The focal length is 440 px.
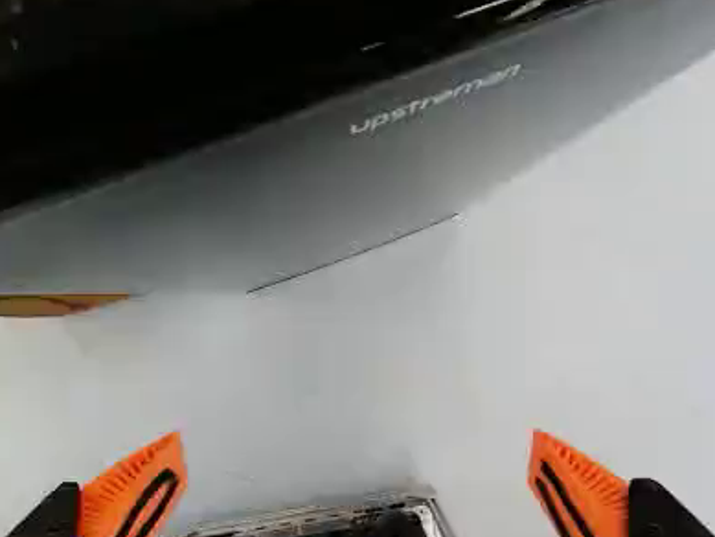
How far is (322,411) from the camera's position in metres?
0.89

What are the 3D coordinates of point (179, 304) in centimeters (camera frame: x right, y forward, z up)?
(-36.0, 88.4, -7.5)

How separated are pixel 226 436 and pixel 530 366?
662mm

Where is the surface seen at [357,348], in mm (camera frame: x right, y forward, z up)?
(1, 898, -168)

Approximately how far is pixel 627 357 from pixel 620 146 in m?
0.44

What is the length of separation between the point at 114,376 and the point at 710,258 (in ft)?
4.20

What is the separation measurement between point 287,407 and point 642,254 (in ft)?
2.68

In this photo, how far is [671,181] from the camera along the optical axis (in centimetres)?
96.3

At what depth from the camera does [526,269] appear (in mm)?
935

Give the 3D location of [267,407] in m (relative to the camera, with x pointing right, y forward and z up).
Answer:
(-0.188, 0.879, -0.290)

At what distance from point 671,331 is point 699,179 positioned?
1.058 ft

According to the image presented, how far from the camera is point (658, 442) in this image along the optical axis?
932mm

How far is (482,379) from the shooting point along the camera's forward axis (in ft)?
2.99

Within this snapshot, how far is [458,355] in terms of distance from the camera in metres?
0.91

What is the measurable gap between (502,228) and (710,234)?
0.45 m

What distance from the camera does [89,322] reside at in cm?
87.1

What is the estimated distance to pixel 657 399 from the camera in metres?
0.94

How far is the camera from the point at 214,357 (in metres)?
0.88
